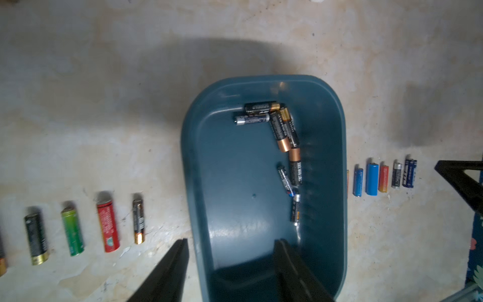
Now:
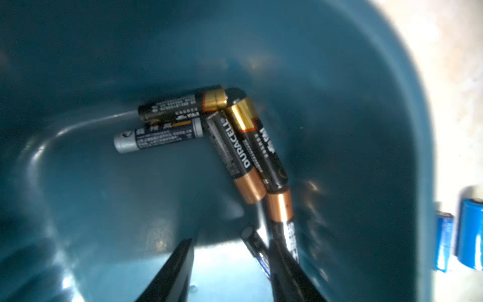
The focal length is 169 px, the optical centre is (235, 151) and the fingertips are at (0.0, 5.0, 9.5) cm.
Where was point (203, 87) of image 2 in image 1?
[270, 101]
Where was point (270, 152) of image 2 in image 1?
[294, 130]
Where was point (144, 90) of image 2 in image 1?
[248, 98]
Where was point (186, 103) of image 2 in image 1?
[265, 107]
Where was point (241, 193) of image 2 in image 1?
[279, 147]
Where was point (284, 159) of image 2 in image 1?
[298, 134]
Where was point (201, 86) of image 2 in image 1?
[269, 100]
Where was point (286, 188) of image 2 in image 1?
[298, 147]
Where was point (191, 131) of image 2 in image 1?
[265, 118]
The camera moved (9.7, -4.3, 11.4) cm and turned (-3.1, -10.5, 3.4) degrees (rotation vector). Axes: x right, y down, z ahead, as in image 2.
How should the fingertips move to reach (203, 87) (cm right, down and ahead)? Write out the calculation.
Same point in image 1: (270, 101)
Lens distortion: small
Corrected for the turn = (270, 101) rotated by (3.1, 10.5, -3.4) degrees = (301, 85)
Shift in x = 301 - 203 = 98 px
Pixels from centre = 301 - 235 = 66 px
Depth = (focal length * move right - pixels from centre * move ahead) / shift = (169 * 9.7 - 66 * 11.4) / 98 = (1639.3 - 752.4) / 98 = 886.9 / 98 = 9.0 cm
Right of the camera ~ -1.7 cm
Down from the camera ~ -3.2 cm
Offset = (right, down, depth) - fingertips = (-1.7, -3.2, 9.0) - (0.0, 5.0, 9.5) = (-1.7, -8.2, -0.5) cm
Between the fingers? no
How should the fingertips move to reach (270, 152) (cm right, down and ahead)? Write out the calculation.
Same point in image 1: (294, 130)
Lens distortion: small
Corrected for the turn = (294, 130) rotated by (3.1, 10.5, -3.4) degrees = (330, 114)
Shift in x = 330 - 270 = 60 px
Pixels from centre = 330 - 235 = 95 px
Depth = (focal length * move right - pixels from centre * move ahead) / shift = (169 * 9.7 - 95 * 11.4) / 60 = (1639.3 - 1083) / 60 = 556.3 / 60 = 9.3 cm
Right of the camera = (x - centre x) * depth / focal length = (270 - 235) * 9.3 / 169 = 1.9 cm
Down from the camera = (y - centre y) * depth / focal length = (152 - 151) * 9.3 / 169 = 0.1 cm
Offset = (right, down, depth) - fingertips = (1.9, 0.1, 9.3) - (0.0, 5.0, 9.5) = (1.9, -4.9, -0.2) cm
Between the fingers? no
